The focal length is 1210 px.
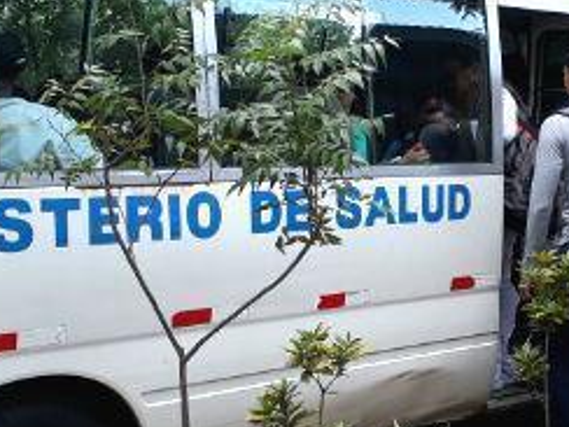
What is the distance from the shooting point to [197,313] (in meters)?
4.12

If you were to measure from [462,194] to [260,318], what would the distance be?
1.15 m

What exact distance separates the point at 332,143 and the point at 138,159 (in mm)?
508

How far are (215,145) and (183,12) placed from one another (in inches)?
15.4

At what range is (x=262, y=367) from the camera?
171 inches

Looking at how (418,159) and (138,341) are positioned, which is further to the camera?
(418,159)

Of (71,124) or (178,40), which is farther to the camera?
(71,124)

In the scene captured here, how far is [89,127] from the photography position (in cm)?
304

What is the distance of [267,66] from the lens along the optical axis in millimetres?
3095

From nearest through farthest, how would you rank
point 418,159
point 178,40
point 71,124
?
1. point 178,40
2. point 71,124
3. point 418,159

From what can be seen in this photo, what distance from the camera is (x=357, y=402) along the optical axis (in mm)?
4712

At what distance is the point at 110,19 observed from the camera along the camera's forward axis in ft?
12.8

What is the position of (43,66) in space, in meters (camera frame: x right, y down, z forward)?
(-0.75, -0.46, 3.88)

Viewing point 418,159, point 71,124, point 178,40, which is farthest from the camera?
point 418,159

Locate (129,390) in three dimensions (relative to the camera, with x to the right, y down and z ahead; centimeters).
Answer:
(-50, 57, 399)

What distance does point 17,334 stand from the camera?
372cm

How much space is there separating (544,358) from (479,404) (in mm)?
955

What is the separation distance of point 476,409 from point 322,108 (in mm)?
2509

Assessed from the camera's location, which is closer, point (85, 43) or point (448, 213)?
point (85, 43)

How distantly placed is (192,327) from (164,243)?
0.31 metres

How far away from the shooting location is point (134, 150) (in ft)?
10.3

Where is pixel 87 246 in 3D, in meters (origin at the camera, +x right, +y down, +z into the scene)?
(-0.61, 0.10, 3.86)

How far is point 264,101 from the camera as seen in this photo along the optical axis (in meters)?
3.25
